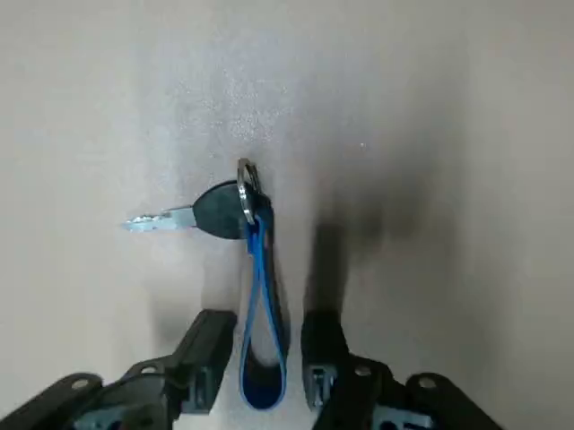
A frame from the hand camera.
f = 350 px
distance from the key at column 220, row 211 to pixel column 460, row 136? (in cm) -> Close to 11.3 centimetres.
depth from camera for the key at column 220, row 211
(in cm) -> About 15.2 centimetres from the camera.
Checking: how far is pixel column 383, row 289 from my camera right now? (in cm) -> The depth is 16.7 centimetres.
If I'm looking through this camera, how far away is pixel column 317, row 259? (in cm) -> The depth is 16.4 centimetres.
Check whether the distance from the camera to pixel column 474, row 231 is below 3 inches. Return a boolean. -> false
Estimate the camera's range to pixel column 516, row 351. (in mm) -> It's 173 millimetres away.
